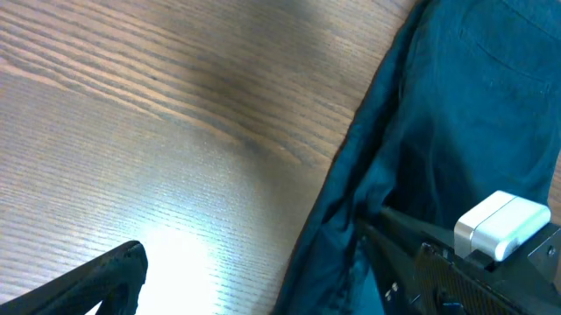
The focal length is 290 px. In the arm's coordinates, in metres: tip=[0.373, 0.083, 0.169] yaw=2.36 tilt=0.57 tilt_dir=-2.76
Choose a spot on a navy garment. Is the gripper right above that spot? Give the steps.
Navy garment: at (452, 140)
Where the gripper would land: (235, 204)
Gap right in the image ≈ 0.241 m
Gap up in the image ≈ 0.069 m
Image right, in the arm's axes = (cos(yaw), sin(yaw)) = (cos(2.36), sin(2.36)) = (-0.710, 0.704)
Image up, in the arm's axes = (-sin(yaw), cos(yaw)) = (-0.704, -0.710)
Move = gap right · image right + gap up · image up = 0.241 · (-0.710, 0.704) + 0.069 · (-0.704, -0.710) = (-0.220, 0.121) m
New position = tip + move = (0.373, 0.083) + (-0.220, 0.121) = (0.153, 0.204) m
Distance to move = √((-0.220)² + 0.121²) = 0.251 m
Lined up (within 0.02 m)? 0.251 ≥ 0.02, so no
